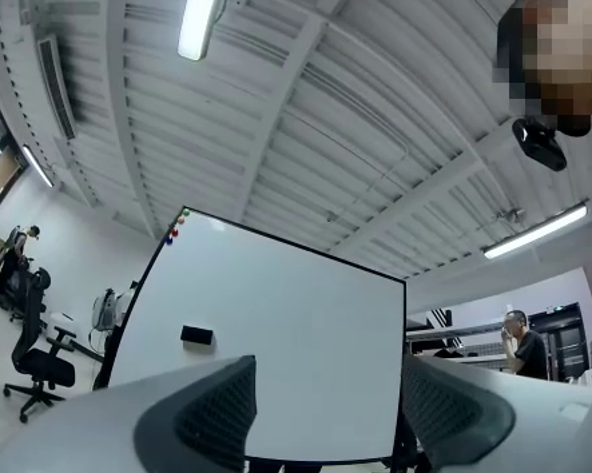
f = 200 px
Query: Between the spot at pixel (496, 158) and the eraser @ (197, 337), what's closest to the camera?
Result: the eraser @ (197, 337)
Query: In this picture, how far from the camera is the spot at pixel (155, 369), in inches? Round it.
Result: 23 in
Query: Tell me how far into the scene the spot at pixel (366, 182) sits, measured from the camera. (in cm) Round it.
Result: 204 cm
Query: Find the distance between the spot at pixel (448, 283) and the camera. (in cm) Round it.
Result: 294 cm
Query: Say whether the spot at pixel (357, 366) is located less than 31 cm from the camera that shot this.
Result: nope
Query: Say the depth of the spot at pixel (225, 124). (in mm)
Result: 1902 mm
